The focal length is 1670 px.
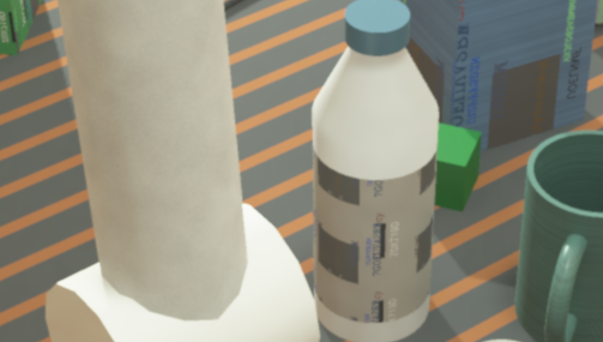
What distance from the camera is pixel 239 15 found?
1090 millimetres

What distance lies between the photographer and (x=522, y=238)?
33.03 inches

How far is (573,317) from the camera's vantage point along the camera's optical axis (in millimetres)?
829

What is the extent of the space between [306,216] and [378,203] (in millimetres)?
142

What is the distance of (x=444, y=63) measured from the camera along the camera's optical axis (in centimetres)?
93.8

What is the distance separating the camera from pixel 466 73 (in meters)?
0.932

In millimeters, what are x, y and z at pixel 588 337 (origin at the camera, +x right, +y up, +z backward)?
(143, -83, -837)

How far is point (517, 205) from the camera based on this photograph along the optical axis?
93.7 centimetres

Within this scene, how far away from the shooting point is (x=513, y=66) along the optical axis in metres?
0.945

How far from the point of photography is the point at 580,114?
39.08 inches

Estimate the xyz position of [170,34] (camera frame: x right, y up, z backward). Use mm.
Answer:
(-41, 43, -522)

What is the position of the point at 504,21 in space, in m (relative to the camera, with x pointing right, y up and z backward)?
(0.112, 0.083, -0.921)

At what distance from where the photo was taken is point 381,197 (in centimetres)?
79.2
